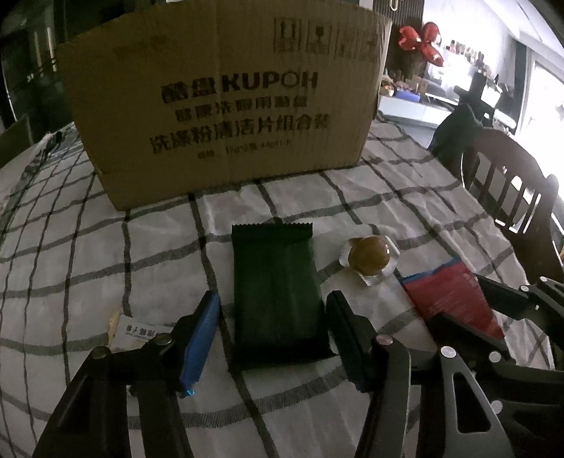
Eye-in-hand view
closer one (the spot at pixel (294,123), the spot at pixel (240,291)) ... spot at pixel (240,291)
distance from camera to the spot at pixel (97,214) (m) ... 0.160
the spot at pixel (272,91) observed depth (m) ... 0.131
